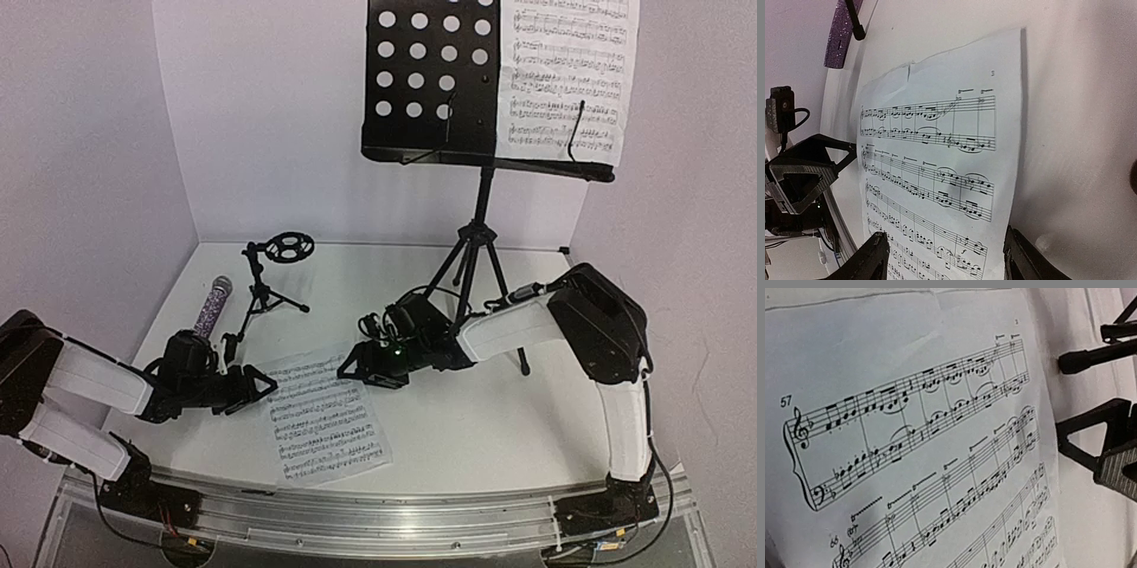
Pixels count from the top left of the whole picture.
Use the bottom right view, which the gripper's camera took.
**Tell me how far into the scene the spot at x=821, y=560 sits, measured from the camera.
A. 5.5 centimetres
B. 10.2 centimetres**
B.

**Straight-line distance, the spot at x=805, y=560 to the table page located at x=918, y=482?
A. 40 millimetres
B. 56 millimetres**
B.

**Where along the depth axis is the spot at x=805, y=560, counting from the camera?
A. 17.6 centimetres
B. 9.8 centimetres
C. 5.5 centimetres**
B.

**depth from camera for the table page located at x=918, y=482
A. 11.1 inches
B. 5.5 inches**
B.

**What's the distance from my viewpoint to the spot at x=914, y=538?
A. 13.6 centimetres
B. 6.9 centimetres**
A.

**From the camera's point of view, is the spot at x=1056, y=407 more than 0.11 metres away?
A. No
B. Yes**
B.

